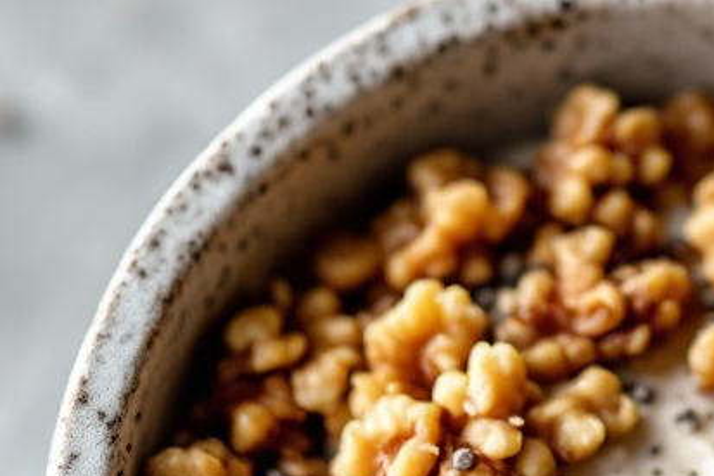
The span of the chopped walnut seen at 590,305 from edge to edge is 1.5 cm.
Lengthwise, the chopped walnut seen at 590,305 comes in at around 2.2 cm.
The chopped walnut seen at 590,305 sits 31.0 cm from the camera.
